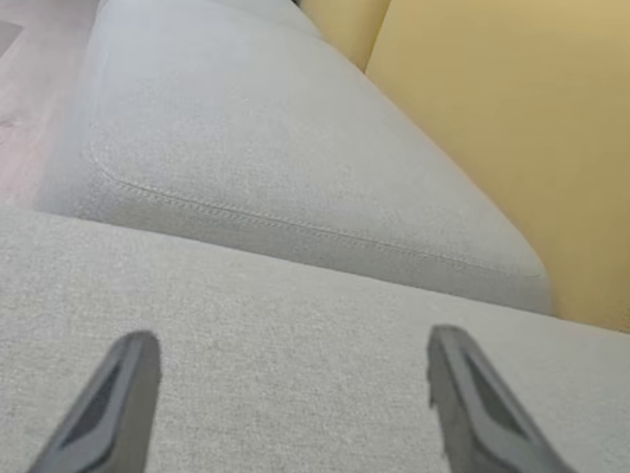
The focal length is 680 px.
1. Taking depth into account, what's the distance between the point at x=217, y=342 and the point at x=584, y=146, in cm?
Just about 67.0 centimetres.
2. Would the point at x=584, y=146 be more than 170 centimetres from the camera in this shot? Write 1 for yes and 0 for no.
0
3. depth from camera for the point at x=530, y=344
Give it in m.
0.492 metres or so.
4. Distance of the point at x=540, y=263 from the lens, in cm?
Looks like 82.1 centimetres.
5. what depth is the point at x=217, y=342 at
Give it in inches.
Around 13.9 inches.
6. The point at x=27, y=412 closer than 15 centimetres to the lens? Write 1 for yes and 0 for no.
0
